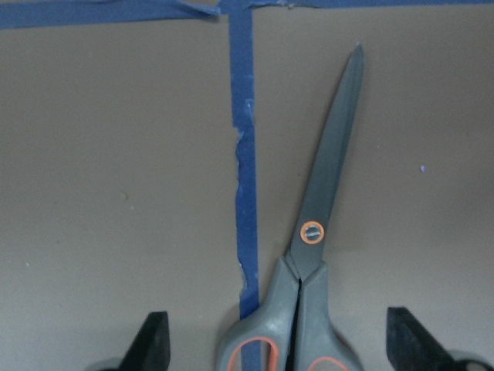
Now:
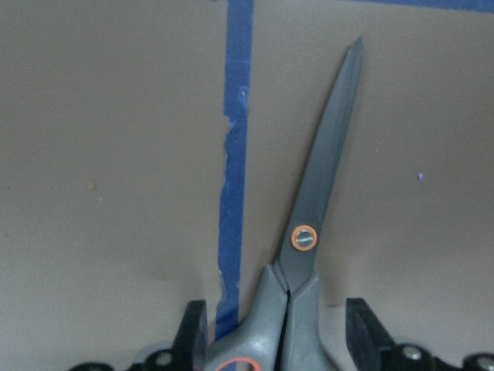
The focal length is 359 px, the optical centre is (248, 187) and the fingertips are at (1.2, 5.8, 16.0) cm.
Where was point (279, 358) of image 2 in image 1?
[293, 338]
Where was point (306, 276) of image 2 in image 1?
[315, 266]
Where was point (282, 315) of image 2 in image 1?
[294, 301]
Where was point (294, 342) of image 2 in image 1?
[306, 324]
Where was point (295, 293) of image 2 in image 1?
[306, 281]
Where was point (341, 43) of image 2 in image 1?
[341, 51]
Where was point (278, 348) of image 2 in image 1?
[292, 330]
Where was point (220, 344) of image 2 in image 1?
[241, 324]
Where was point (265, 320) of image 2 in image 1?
[279, 305]
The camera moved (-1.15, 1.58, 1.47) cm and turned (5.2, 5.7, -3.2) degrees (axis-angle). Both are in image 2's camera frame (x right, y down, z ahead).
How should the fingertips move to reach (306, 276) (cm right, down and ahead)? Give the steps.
In image 1: (315, 266)
Lens distortion: small
Corrected for the turn = (315, 266) rotated by (-5.2, -5.7, 3.2) degrees = (274, 302)
Shift in x = 274 - 306 = -32 px
Pixels from centre = 274 - 248 = 26 px
Depth = (focal length * move right - pixels from centre * move ahead) / shift = (359 * (-1.15) - 26 * 1.47) / (-32) = (-412.85 - 38.22) / (-32) = -451.07 / (-32) = 14.1 cm
Right of the camera = (x - centre x) * depth / focal length = (306 - 248) * 14.1 / 359 = 2.3 cm
Down from the camera = (y - centre y) * depth / focal length = (276 - 187) * 14.1 / 359 = 3.5 cm
From the fingertips = (right, down, depth) - fingertips = (2.3, 3.5, 14.1) - (1.2, 5.8, 16.0) = (1.1, -2.3, -1.9) cm
If I closed now, would that point be between the fingertips? no
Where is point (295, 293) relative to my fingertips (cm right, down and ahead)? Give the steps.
In image 1: (306, 281)
Lens distortion: small
Corrected for the turn = (306, 281) rotated by (-5.2, -5.7, 3.2) degrees = (265, 318)
Shift in x = 265 - 295 = -30 px
Pixels from centre = 265 - 248 = 17 px
Depth = (focal length * move right - pixels from centre * move ahead) / shift = (359 * (-1.15) - 17 * 1.47) / (-30) = (-412.85 - 24.99) / (-30) = -437.84 / (-30) = 14.6 cm
Right of the camera = (x - centre x) * depth / focal length = (295 - 248) * 14.6 / 359 = 1.9 cm
Down from the camera = (y - centre y) * depth / focal length = (293 - 187) * 14.6 / 359 = 4.3 cm
From the fingertips = (right, down, depth) - fingertips = (1.9, 4.3, 14.6) - (1.2, 5.8, 16.0) = (0.7, -1.5, -1.4) cm
If I closed now, would that point be between the fingertips? maybe
